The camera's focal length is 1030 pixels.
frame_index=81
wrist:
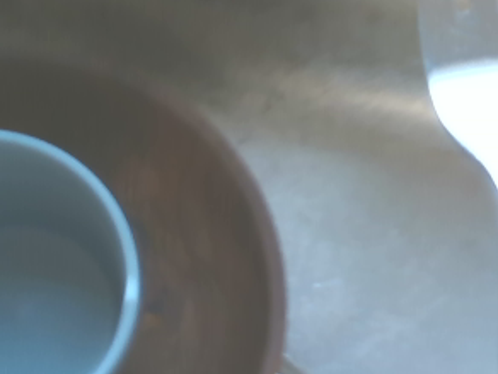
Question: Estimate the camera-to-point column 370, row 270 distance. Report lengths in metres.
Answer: 0.380 m

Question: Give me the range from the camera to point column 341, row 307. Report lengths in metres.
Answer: 0.377 m

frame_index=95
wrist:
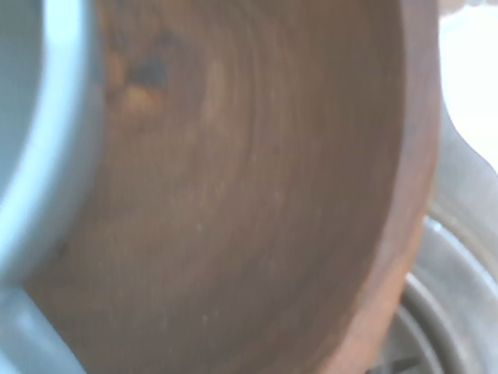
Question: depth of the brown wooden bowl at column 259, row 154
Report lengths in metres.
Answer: 0.171 m

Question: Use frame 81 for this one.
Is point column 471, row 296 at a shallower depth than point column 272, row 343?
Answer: Nope

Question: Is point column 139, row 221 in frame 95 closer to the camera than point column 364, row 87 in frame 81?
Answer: Yep

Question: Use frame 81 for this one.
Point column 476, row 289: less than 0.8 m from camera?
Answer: Yep

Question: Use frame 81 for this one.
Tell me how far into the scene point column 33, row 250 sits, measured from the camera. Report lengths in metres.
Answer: 0.348 m

